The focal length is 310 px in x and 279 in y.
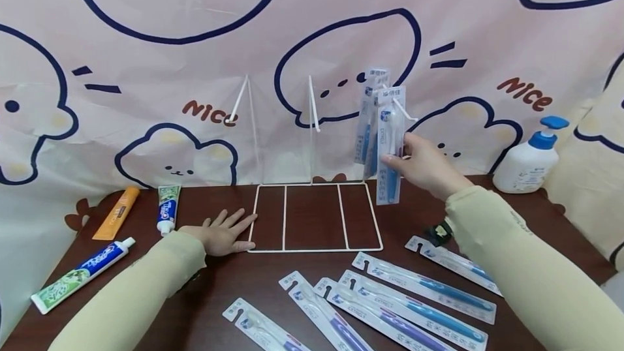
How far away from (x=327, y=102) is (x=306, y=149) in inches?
4.84

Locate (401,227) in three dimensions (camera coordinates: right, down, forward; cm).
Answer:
(17.7, 11.5, 62.1)

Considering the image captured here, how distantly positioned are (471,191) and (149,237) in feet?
1.80

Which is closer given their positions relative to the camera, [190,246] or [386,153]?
[190,246]

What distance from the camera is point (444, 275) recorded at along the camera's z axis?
0.54 meters

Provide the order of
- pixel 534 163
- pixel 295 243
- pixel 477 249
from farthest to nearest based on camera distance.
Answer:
pixel 534 163, pixel 295 243, pixel 477 249

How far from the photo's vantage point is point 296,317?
1.564ft

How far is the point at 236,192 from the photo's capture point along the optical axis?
72.5 centimetres

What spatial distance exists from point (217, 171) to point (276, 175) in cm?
13.6

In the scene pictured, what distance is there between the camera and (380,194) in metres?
0.56

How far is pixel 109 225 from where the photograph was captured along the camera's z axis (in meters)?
0.61

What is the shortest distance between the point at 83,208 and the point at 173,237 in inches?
13.37

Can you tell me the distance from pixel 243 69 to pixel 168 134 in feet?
0.67

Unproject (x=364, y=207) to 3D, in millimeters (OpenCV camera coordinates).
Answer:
(111, 75, 669)

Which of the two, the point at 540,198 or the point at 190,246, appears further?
the point at 540,198

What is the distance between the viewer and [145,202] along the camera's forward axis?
2.183 feet

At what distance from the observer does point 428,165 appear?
0.43 meters

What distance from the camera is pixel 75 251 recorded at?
0.56 metres

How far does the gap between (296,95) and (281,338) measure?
1.512ft

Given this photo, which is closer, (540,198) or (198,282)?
(198,282)

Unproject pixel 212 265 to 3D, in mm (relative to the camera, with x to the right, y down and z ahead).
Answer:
(-182, 183, 549)

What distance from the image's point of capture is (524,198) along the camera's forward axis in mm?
691

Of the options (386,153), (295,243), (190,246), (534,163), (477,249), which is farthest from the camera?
(534,163)
